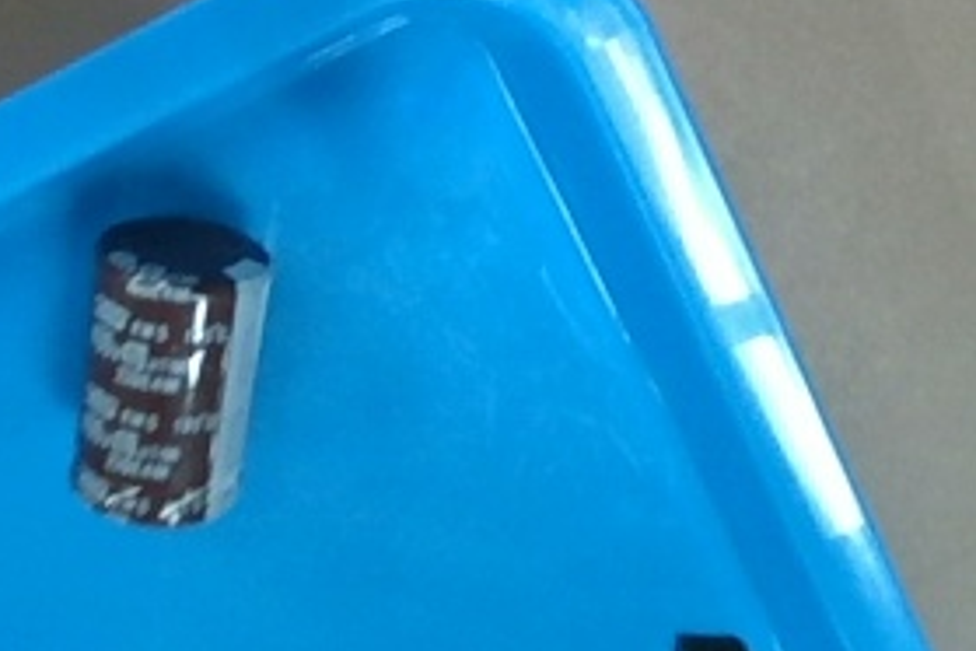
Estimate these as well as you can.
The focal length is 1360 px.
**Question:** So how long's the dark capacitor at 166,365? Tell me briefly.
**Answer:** 5.3 centimeters or so.

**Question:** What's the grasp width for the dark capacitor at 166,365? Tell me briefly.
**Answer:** Best guess: 2.7 centimeters.

